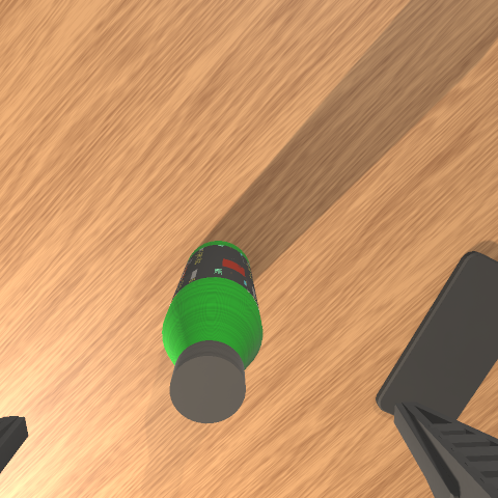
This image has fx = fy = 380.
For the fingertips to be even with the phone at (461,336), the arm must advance 8 inches.
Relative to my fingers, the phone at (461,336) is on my right.
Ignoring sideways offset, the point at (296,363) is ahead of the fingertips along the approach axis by 8 inches.
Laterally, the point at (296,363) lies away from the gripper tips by 2 inches right.
